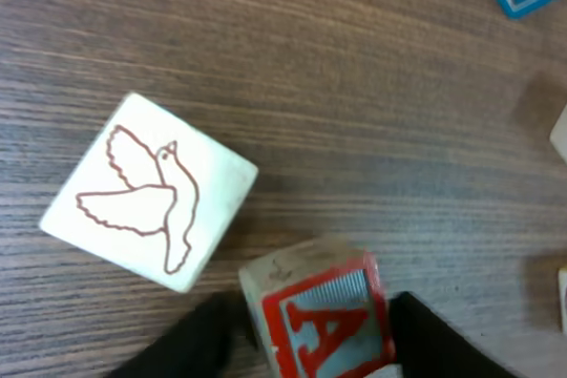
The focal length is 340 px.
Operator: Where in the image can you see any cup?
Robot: not in frame
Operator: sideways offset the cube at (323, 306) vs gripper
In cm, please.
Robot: right by 0.3 centimeters
